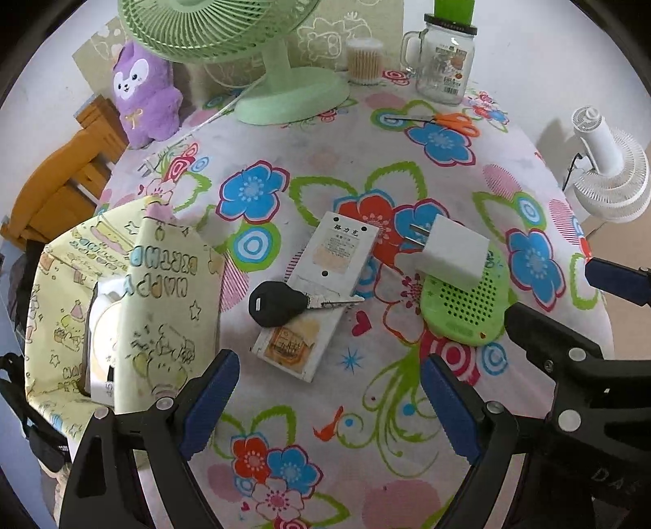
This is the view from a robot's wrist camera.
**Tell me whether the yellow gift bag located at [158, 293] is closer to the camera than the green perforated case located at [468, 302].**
Yes

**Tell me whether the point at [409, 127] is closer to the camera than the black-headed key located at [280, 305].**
No

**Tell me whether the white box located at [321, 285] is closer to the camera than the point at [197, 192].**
Yes

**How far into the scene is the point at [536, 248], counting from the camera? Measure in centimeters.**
Around 18.3cm

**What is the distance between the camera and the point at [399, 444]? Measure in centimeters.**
Around 14.4cm

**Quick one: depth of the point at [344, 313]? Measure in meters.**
Around 0.181m

